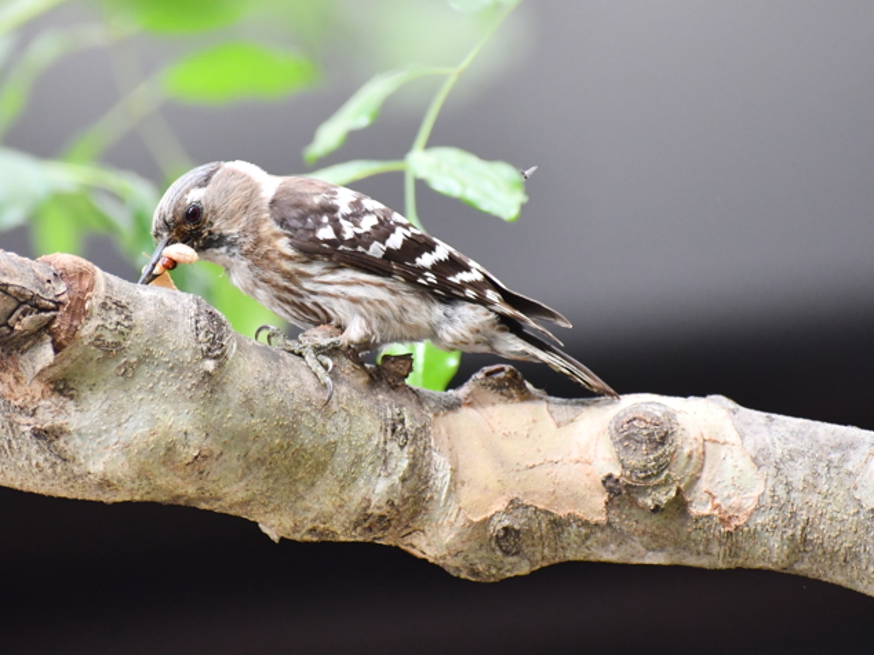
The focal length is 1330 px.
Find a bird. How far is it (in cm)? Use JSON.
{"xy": [346, 269], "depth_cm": 37.2}
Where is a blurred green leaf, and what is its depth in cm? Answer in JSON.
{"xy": [8, 184], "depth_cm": 37.6}
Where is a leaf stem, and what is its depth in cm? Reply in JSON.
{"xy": [436, 111], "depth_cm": 32.3}
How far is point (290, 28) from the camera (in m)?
0.132
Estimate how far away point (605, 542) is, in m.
0.322
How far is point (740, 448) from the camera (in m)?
0.313
